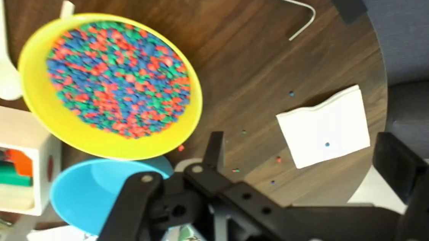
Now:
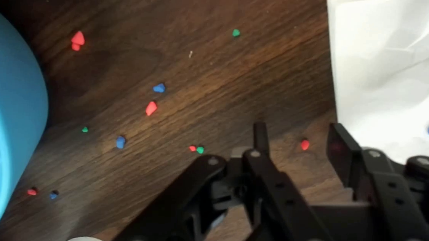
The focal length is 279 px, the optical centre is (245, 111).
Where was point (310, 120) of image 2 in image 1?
[280, 151]
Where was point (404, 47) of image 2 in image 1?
[308, 124]
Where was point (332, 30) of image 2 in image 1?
[280, 124]
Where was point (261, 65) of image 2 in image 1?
[256, 139]
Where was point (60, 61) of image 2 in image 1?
[174, 155]
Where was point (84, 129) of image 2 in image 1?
hidden
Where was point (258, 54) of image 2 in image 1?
[254, 136]
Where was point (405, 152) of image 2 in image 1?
[319, 153]
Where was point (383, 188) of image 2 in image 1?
on the gripper
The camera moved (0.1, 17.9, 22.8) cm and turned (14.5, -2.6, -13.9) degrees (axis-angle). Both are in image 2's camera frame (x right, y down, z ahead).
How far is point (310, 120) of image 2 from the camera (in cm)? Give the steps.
Match in image 1: (280, 151)
Lens distortion: small
Without the rotation = (280, 151) rotated by (-14.5, 2.6, 13.9) degrees = (275, 237)
Shift in y = 237 - 120 = 117 px
Pixels from centre = 237 - 111 = 126 px
Depth = (focal length * move down - pixels from centre * move ahead) / shift = (279 * 17.9 - 126 * 22.8) / 117 = (4994.1 - 2872.8) / 117 = 2121.3 / 117 = 18.1 cm
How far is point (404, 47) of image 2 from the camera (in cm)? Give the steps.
Match in image 1: (308, 124)
Lens distortion: small
Without the rotation = (308, 124) rotated by (-14.5, 2.6, 13.9) degrees = (311, 215)
Shift in y = 215 - 47 = 168 px
Pixels from centre = 215 - 111 = 104 px
Depth = (focal length * move down - pixels from centre * move ahead) / shift = (279 * 17.9 - 104 * 22.8) / 168 = (4994.1 - 2371.2) / 168 = 2622.9 / 168 = 15.6 cm
